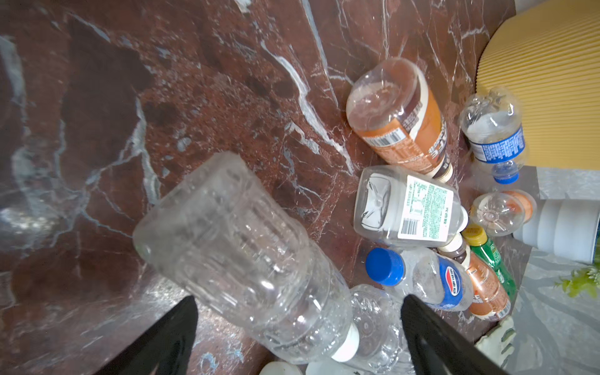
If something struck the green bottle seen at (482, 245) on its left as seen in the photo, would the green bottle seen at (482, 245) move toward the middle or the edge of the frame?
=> The edge.
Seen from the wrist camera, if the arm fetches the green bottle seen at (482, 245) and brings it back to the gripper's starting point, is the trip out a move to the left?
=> No.
